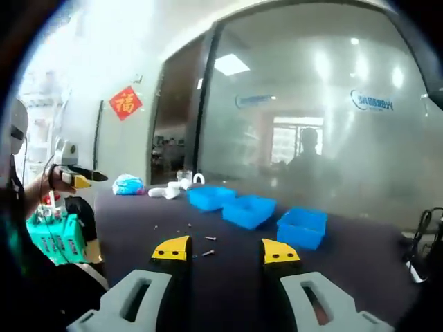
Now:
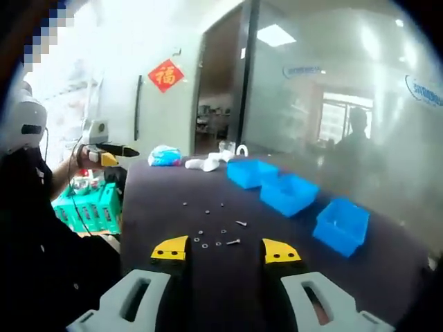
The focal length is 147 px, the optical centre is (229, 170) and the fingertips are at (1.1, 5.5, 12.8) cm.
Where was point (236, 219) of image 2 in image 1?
[205, 235]
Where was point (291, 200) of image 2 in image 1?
[251, 215]
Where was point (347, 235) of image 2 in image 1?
[309, 231]
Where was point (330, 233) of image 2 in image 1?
[293, 233]
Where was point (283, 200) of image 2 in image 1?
[244, 216]
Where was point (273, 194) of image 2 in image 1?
[235, 212]
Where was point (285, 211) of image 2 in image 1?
[248, 225]
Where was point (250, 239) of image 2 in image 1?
[221, 250]
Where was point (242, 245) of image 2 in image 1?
[216, 255]
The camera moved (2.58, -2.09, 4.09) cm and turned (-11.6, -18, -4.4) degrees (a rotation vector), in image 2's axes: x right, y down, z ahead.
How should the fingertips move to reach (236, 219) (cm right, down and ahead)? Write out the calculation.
In image 1: (205, 235)
Lens distortion: too large to triangulate
Depth ≈ 31.4 cm
Right of the camera ≈ 1.5 cm
Down from the camera ≈ 10.8 cm
Offset = (right, down, depth) − fingertips = (1.5, 10.8, 31.4) − (1.1, 5.5, 12.8) = (0.4, 5.3, 18.6) cm
Would the fingertips close on that exact spot? no
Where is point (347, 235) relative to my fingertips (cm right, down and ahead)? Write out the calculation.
In image 1: (309, 231)
Lens distortion: too large to triangulate
Depth ≈ 19.3 cm
Right of the camera ≈ 22.7 cm
Down from the camera ≈ 12.5 cm
Offset = (right, down, depth) − fingertips = (22.7, 12.5, 19.3) − (1.1, 5.5, 12.8) = (21.6, 7.0, 6.5) cm
Would the fingertips close on that exact spot? no
